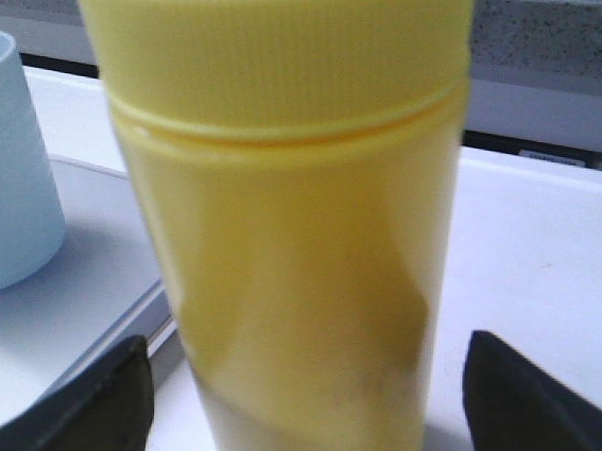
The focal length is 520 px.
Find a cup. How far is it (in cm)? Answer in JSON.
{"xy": [16, 212], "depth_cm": 19.2}
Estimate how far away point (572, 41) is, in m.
0.279
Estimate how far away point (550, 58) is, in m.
0.289
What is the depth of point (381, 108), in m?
0.077
